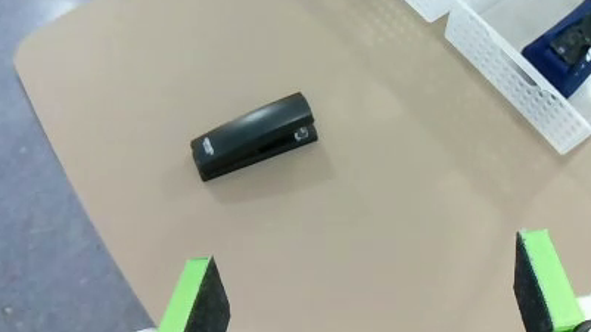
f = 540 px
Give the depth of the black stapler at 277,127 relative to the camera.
Roughly 479 mm.

